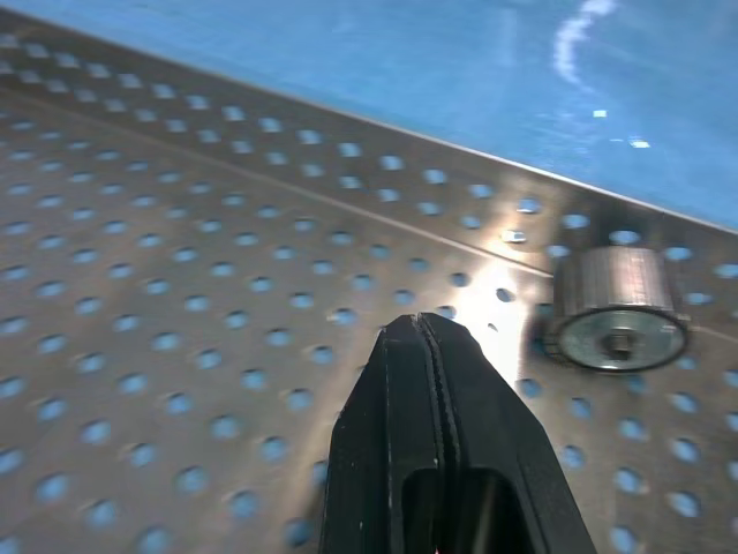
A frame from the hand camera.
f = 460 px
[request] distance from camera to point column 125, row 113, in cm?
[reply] 22.0 centimeters
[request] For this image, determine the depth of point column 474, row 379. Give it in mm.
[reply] 71 millimeters
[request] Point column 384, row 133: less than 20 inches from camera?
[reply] Yes
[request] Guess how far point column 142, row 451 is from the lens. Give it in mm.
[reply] 141 millimeters
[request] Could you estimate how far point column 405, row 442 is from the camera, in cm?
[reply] 6.0 centimeters
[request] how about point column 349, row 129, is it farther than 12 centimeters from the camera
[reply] Yes
